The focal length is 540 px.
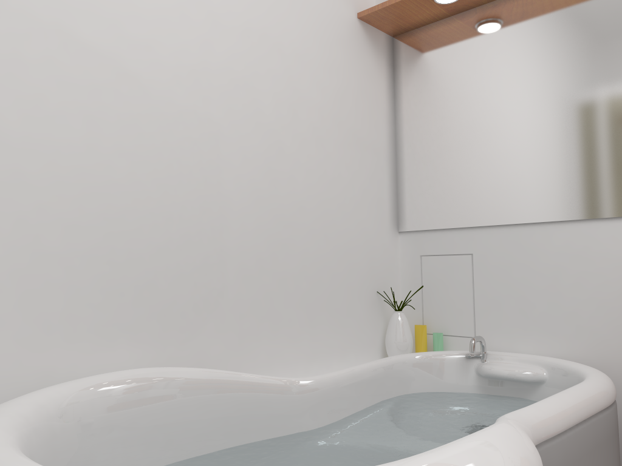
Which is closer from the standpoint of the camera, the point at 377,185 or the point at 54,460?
the point at 54,460

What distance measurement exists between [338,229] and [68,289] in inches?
41.2

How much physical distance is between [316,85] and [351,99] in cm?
21

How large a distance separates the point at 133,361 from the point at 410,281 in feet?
4.24

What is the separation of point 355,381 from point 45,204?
1029 mm

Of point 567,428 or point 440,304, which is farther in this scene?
point 440,304

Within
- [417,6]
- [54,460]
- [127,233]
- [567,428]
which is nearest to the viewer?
[54,460]

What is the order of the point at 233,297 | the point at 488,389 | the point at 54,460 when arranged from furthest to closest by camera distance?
the point at 488,389
the point at 233,297
the point at 54,460

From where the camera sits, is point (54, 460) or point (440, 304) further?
point (440, 304)

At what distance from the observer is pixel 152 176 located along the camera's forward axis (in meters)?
1.49

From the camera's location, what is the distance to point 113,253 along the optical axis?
1.40 meters

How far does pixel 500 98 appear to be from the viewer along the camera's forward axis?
6.85ft

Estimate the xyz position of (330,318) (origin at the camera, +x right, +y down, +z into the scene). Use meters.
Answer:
(0.07, 0.32, 2.01)

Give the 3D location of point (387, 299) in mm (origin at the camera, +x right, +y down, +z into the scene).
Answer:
(327, 283, 2296)

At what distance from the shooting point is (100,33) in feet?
4.61

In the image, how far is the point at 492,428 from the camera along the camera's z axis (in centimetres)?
83

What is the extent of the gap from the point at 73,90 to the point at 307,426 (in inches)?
42.6

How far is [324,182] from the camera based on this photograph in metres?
2.03

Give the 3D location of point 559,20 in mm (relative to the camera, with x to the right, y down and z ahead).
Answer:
(898, -768, 1949)

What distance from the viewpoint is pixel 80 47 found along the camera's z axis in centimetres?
136

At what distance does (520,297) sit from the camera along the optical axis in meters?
2.01

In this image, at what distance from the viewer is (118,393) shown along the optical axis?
1223mm

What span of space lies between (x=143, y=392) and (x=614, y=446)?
1236mm
